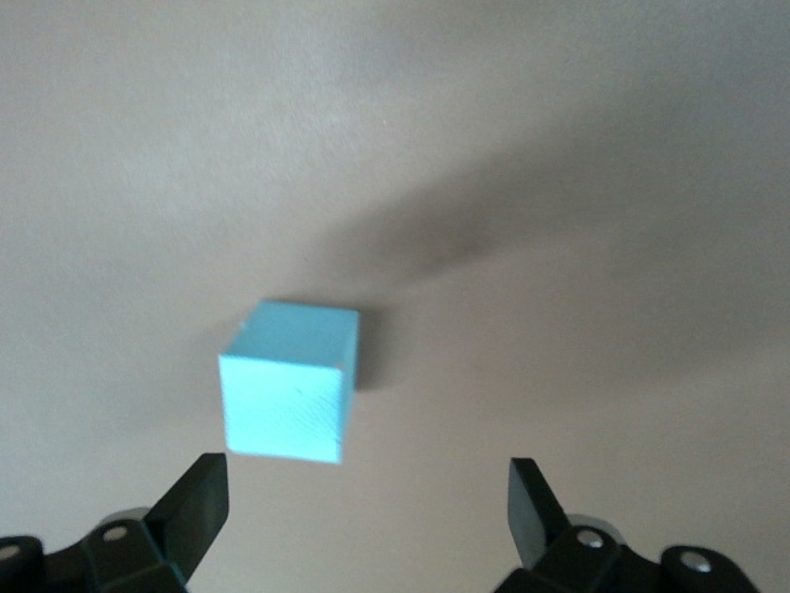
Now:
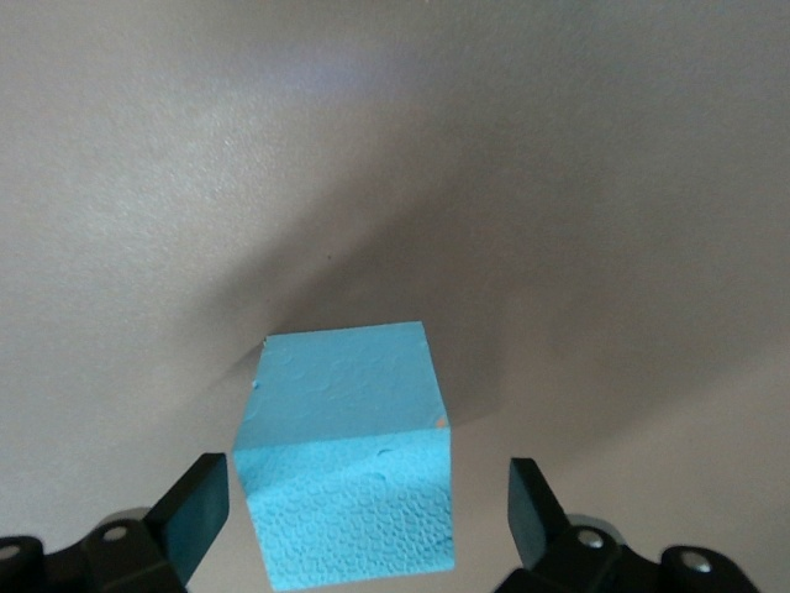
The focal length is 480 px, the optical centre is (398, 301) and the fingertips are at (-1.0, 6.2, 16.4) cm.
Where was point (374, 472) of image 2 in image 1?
[297, 388]
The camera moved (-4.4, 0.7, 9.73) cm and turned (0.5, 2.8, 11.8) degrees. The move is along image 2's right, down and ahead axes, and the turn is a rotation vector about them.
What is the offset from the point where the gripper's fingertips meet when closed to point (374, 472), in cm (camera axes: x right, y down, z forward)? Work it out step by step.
Same point in image 1: (297, 388)
Lens distortion: small
With the camera's turn undone = (297, 388) rotated by (-0.5, -2.8, -11.8) degrees = (293, 415)
Disparity in x = 293 - 374 = -81 px
Pixels from centre = 293 - 398 = -105 px
Depth = (focal length * move right - pixels from centre * move ahead) / disparity = (480 * (-4.4) - (-105) * 9.73) / (-81) = (-2112 - (-1021.65)) / (-81) = -1090.35 / (-81) = 13.5 cm
Right of the camera = (x - centre x) * depth / focal length = (374 - 398) * 13.5 / 480 = -0.7 cm
Down from the camera = (y - centre y) * depth / focal length = (472 - 301) * 13.5 / 480 = 4.8 cm
Offset = (right, down, depth) - fingertips = (-0.7, 4.8, 13.5) - (-1.0, 6.2, 16.4) = (0.3, -1.4, -2.9) cm
Between the fingers? maybe
